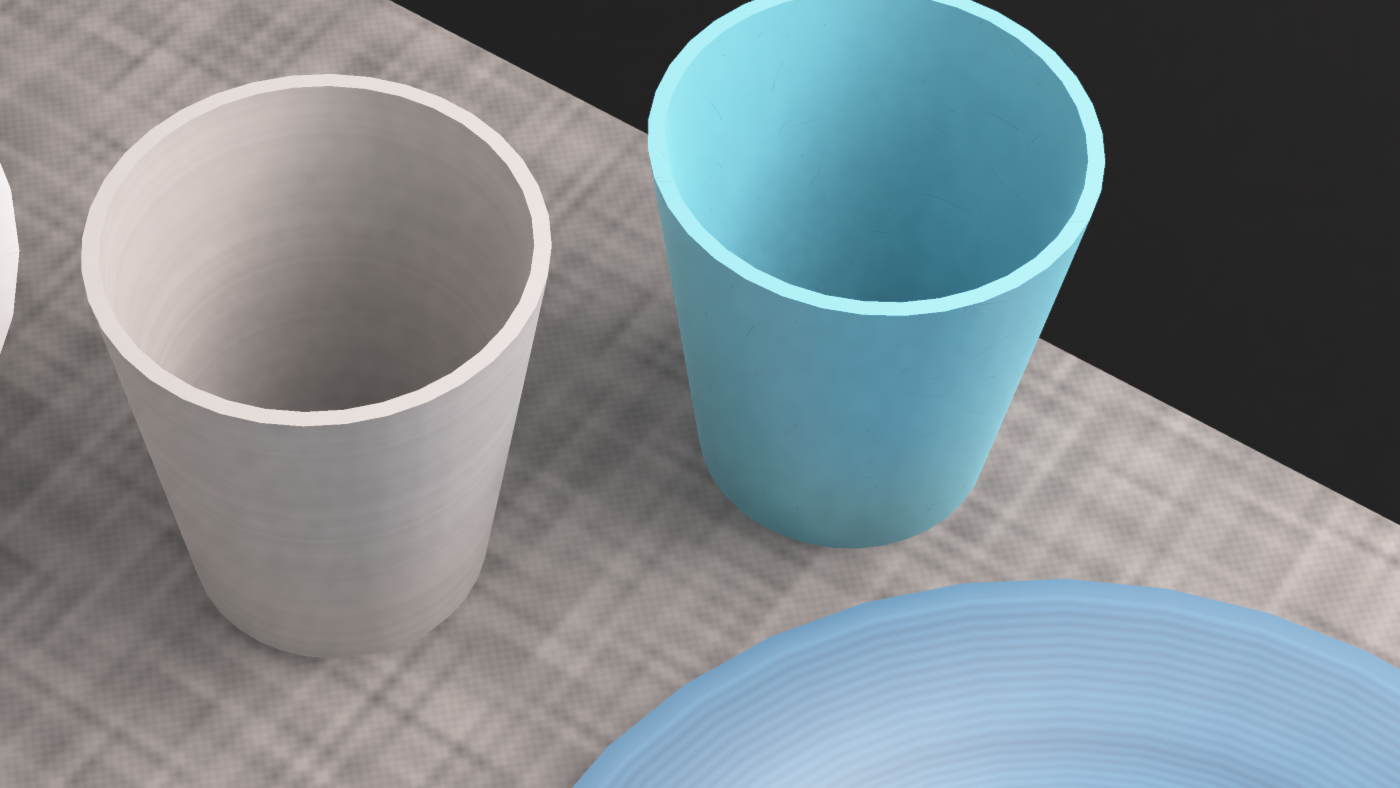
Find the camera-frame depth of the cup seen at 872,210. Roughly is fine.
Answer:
About 647 mm
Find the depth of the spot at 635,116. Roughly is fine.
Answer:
About 1312 mm
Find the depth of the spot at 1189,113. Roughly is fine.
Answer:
About 1128 mm
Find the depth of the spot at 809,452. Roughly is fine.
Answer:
About 607 mm
